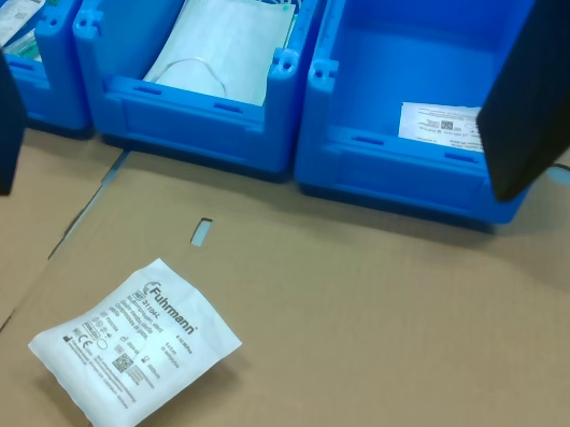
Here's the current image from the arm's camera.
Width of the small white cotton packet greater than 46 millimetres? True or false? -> true
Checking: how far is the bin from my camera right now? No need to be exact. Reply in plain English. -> Somewhere near 434 millimetres.
